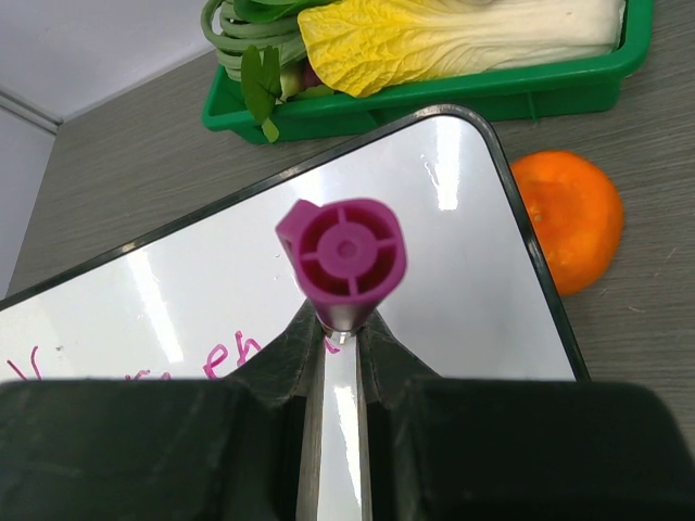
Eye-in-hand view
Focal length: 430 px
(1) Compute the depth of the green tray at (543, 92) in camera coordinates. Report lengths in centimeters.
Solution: Its depth is about 27.5cm.
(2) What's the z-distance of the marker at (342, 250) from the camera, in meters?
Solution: 0.061m or so.
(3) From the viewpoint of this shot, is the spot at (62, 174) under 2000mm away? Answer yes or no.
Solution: Yes.
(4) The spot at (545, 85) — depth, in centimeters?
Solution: Roughly 25.8cm.
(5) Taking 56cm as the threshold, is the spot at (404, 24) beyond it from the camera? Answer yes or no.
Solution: No.
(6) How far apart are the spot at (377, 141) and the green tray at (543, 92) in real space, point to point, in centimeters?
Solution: 15.0cm
